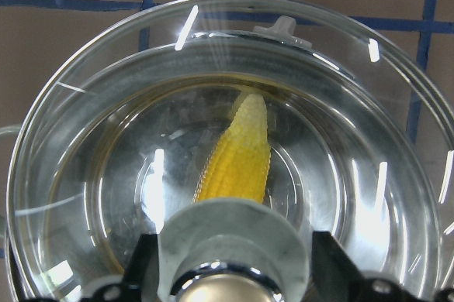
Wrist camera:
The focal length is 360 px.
**Question:** Is the separation between the corn and the tool tip below 20 centimetres?
**Answer:** Yes.

